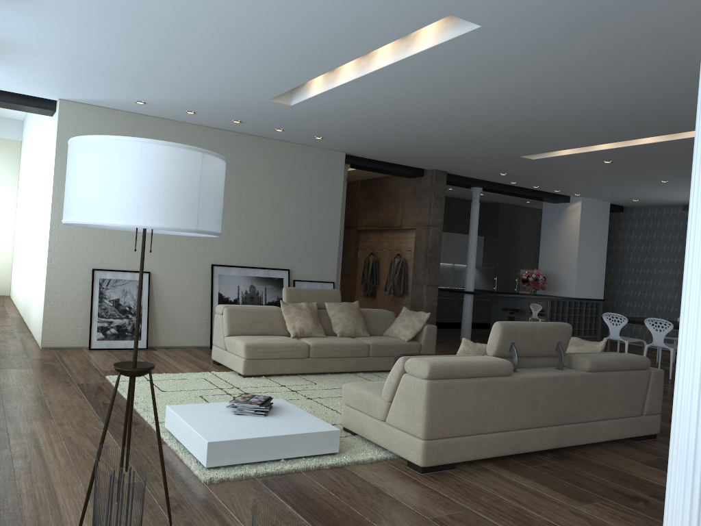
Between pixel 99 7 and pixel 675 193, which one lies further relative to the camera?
pixel 675 193

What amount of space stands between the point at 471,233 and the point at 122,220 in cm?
953

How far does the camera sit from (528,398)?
4.23 m

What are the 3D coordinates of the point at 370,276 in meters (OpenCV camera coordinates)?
(0.39, 0.26, 11.78)

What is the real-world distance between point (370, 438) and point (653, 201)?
407 inches

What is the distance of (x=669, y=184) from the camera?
10119mm

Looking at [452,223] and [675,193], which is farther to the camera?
[452,223]

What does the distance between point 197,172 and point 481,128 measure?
205 inches

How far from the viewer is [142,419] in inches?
179

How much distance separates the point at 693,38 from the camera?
418 centimetres

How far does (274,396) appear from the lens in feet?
18.2

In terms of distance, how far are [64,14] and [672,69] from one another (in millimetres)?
4725

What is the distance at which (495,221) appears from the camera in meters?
14.4

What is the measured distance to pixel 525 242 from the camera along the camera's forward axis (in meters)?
14.8

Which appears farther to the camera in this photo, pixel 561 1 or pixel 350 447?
pixel 350 447

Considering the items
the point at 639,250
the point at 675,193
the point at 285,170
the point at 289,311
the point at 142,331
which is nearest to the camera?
the point at 289,311

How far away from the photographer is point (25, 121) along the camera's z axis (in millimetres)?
12874

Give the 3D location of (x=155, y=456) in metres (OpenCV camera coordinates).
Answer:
(-1.21, 1.19, 3.75)

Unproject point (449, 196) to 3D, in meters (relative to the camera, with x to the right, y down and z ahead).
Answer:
(2.26, -1.52, 13.85)

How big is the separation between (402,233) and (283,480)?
26.2 feet

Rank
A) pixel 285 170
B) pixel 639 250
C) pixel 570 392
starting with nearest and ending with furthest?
1. pixel 570 392
2. pixel 285 170
3. pixel 639 250

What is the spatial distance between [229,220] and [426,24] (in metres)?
4.85

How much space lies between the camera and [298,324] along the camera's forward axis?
700 centimetres
